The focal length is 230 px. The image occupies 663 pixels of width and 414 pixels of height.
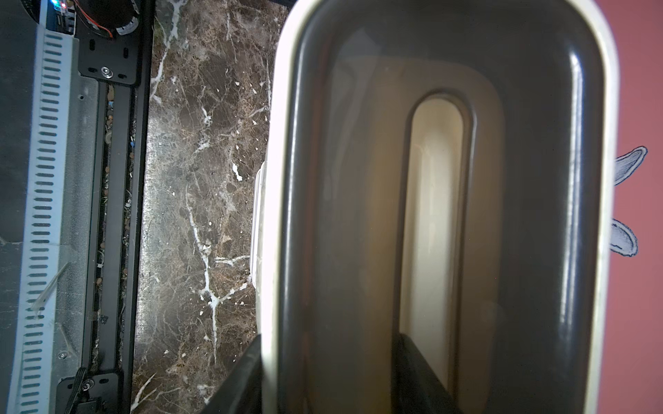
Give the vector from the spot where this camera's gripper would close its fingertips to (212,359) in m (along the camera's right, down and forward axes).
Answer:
(-0.204, 0.189, 0.312)

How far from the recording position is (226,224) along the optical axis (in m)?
0.42

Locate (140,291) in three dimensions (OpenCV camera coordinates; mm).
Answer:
(-303, 118, 373)

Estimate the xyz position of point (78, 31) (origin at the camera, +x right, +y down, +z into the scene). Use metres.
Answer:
(-0.367, -0.250, 0.342)

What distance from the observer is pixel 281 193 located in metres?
0.07

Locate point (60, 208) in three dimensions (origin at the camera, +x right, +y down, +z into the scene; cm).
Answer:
(-39.2, -0.7, 34.0)

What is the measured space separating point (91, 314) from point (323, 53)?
49.2cm

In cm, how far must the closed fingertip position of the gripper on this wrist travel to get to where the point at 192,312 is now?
39.7

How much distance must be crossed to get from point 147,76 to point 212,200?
0.21 m

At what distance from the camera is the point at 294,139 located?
0.06m

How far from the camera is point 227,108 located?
423mm

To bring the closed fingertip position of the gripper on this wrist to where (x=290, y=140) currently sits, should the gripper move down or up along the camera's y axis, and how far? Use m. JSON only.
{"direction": "up", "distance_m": 0.069}

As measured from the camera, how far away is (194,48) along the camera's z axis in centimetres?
40.7

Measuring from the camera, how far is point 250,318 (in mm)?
430

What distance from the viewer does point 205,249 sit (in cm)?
40.6

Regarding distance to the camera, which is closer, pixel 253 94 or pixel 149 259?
pixel 149 259

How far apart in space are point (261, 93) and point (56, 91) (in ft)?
0.96

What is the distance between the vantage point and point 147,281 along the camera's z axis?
376 millimetres

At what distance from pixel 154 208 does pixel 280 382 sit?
1.370 feet

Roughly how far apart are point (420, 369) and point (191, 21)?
0.56 m

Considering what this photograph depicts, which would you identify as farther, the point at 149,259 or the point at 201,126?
the point at 201,126

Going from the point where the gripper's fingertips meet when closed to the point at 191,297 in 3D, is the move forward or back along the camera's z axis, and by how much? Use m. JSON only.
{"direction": "forward", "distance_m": 0.303}

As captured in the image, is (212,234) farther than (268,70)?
No

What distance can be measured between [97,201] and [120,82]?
0.578 feet

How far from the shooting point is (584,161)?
70 mm
